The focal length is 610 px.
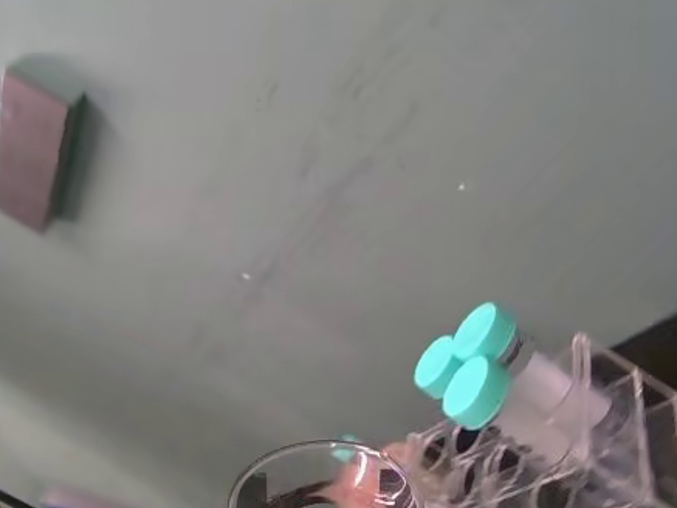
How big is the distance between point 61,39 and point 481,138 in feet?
1.589

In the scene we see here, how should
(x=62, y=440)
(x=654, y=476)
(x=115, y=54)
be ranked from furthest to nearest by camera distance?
(x=62, y=440) → (x=115, y=54) → (x=654, y=476)

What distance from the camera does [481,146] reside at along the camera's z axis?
656mm

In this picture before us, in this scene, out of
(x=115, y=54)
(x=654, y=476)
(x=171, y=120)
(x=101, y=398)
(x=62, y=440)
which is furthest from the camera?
(x=62, y=440)

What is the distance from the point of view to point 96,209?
2.827 feet

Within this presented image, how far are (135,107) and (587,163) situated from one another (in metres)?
0.509

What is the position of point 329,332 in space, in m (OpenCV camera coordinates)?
(-0.015, 0.118, 0.915)

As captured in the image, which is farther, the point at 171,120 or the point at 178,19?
the point at 171,120

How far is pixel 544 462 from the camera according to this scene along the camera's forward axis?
297 mm

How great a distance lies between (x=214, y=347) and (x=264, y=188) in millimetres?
371

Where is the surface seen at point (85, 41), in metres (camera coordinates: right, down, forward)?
(-0.288, -0.244, 0.678)

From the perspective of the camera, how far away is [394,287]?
82.0 centimetres

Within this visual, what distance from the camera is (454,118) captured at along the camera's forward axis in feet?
2.105

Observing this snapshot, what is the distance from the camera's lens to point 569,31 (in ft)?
1.846

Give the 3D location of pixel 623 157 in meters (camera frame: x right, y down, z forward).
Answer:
(0.276, -0.094, 0.626)

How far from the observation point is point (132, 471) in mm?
1463

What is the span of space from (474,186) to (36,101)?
523 millimetres

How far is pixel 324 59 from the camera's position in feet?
2.071

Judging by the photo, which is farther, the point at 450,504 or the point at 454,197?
the point at 454,197

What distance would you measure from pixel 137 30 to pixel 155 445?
0.977 m

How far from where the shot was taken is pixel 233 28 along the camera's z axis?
24.85 inches

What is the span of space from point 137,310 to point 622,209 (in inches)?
28.85

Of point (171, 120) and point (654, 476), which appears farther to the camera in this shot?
point (171, 120)
